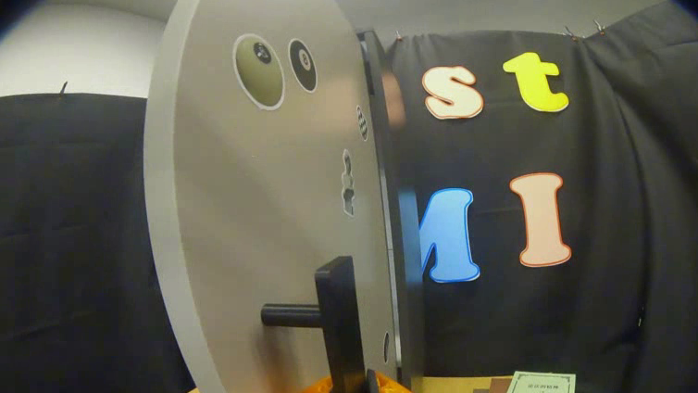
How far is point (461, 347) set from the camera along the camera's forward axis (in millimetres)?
712

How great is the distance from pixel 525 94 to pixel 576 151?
0.235 meters

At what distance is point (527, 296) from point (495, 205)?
0.303m

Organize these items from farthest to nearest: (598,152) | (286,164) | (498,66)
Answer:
(498,66), (598,152), (286,164)

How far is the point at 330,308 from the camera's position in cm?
9.3

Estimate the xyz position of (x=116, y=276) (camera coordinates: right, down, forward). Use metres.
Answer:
(-0.760, 0.243, 0.709)

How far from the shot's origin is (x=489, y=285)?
713 mm

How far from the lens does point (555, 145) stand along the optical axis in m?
0.675

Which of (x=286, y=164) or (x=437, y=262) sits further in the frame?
(x=437, y=262)

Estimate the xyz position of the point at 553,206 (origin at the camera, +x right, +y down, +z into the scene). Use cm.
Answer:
(54.9, 0.2, 66.8)

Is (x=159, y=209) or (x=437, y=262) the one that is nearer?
(x=159, y=209)

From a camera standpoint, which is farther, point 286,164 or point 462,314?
point 462,314

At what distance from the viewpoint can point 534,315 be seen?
65.4 centimetres

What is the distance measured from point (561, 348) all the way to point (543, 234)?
0.411 metres

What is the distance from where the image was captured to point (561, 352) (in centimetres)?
60.5

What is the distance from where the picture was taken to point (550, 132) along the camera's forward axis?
0.683 m

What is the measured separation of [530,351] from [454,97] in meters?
0.889

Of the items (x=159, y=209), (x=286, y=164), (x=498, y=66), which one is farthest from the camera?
(x=498, y=66)

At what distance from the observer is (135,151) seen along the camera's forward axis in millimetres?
858

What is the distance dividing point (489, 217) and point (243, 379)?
77.7 centimetres

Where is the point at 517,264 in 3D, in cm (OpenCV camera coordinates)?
(46.0, 19.0, 69.1)

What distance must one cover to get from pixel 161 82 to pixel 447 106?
851 millimetres

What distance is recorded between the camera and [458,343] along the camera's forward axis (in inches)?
28.20
